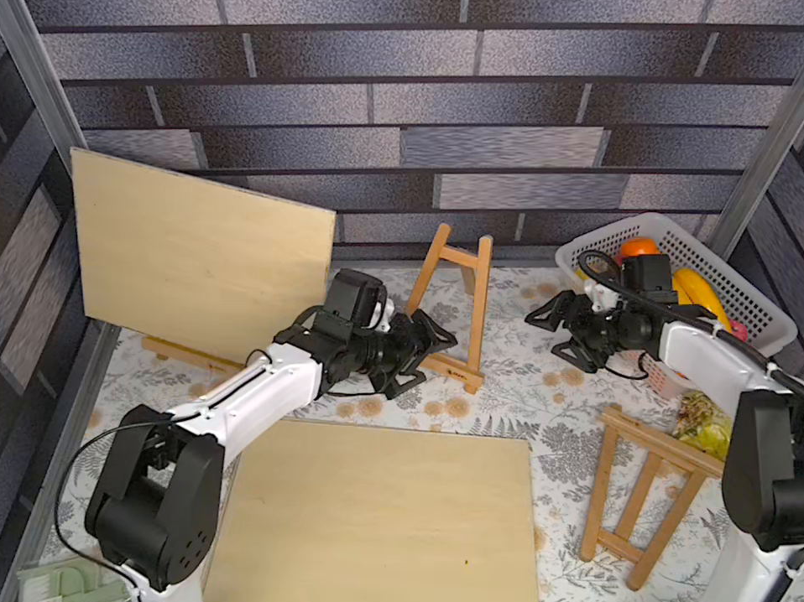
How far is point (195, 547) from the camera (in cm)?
51.1
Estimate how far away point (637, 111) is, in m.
1.022
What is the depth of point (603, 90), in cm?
100.0
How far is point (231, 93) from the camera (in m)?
0.989
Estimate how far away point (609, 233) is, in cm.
115.2
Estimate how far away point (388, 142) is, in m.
1.068
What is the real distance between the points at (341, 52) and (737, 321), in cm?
81.7
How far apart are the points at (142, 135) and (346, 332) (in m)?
0.597
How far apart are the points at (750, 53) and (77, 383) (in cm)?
125.3
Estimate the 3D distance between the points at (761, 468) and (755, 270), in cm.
73.1
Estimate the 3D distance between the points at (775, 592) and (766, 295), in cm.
64.3
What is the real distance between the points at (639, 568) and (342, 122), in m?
0.825
